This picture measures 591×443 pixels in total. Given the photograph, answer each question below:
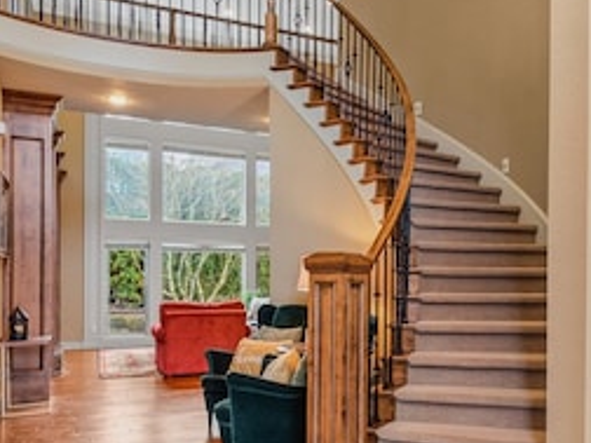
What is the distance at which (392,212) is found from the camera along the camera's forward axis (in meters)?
3.88

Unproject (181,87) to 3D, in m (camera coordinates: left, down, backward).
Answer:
(0.99, -1.24, -6.87)

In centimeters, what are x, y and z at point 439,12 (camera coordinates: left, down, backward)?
(-148, -209, -673)

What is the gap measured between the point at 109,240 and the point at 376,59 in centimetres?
714

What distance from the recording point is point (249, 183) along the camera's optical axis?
44.2ft

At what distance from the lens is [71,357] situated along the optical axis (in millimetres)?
10878

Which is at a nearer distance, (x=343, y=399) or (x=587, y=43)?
(x=587, y=43)

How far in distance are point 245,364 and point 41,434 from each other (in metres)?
1.92

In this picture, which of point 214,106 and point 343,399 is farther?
point 214,106

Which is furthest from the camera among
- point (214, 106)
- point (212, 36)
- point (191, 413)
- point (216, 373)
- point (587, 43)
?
point (212, 36)

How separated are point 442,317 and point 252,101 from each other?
149 inches

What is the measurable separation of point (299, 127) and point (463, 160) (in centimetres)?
158

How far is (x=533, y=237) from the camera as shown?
5.31m

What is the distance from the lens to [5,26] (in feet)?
20.2

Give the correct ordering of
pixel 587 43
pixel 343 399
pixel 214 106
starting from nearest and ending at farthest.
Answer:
pixel 587 43, pixel 343 399, pixel 214 106

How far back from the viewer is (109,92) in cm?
715

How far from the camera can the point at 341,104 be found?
22.5 feet

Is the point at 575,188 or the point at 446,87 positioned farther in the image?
the point at 446,87

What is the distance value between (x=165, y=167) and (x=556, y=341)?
1100 centimetres

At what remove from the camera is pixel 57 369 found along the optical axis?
9093 millimetres

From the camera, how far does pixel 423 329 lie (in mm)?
3959

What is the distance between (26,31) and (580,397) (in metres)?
5.45

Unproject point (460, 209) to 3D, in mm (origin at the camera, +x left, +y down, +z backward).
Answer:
(-1383, -100, -5394)
